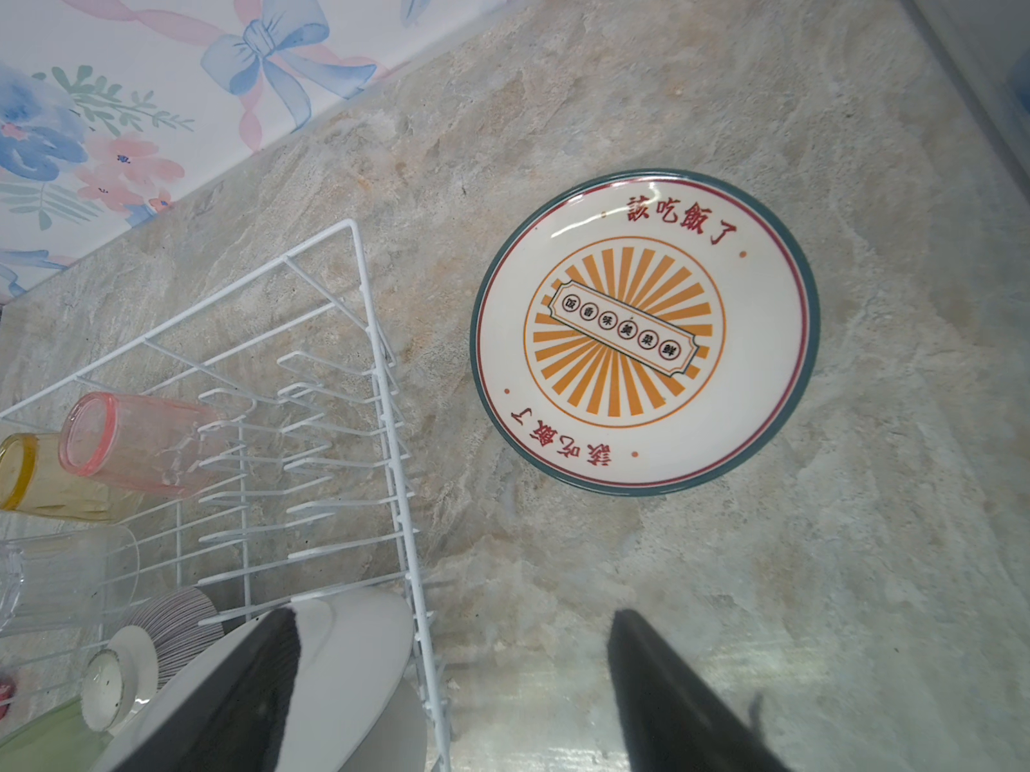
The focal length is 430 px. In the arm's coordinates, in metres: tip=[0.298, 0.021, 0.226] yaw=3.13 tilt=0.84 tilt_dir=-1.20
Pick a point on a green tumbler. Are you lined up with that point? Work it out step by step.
Green tumbler: at (36, 741)
Going straight down, the gripper lands at: (577, 560)
Offset right in the image ≈ -0.377 m
Offset up in the image ≈ -0.116 m
Image right, in the arm's axes = (cos(yaw), sin(yaw)) = (cos(3.13), sin(3.13)) = (-1.000, 0.012)
Image up, in the arm's axes = (-sin(yaw), cos(yaw)) = (-0.012, -1.000)
Move = offset right × image right + offset up × image up = -0.377 × (-1.000, 0.012) + (-0.116) × (-0.012, -1.000) = (0.378, 0.111) m
Target = tip + move = (0.298, 0.021) + (0.378, 0.111) = (0.676, 0.132) m
Length of the move = √(0.378² + 0.111²) = 0.394 m
Lined up (within 0.02 m)? 0.394 ≥ 0.02, so no
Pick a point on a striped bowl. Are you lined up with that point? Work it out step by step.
Striped bowl: at (174, 628)
Going straight down, the gripper lands at: (577, 560)
Offset right in the image ≈ -0.294 m
Offset up in the image ≈ -0.047 m
Image right, in the arm's axes = (cos(yaw), sin(yaw)) = (cos(3.13), sin(3.13)) = (-1.000, 0.012)
Image up, in the arm's axes = (-sin(yaw), cos(yaw)) = (-0.012, -1.000)
Move = offset right × image right + offset up × image up = -0.294 × (-1.000, 0.012) + (-0.047) × (-0.012, -1.000) = (0.295, 0.043) m
Target = tip + move = (0.298, 0.021) + (0.295, 0.043) = (0.593, 0.064) m
Length of the move = √(0.295² + 0.043²) = 0.298 m
Lined up (within 0.02 m)? 0.298 ≥ 0.02, so no
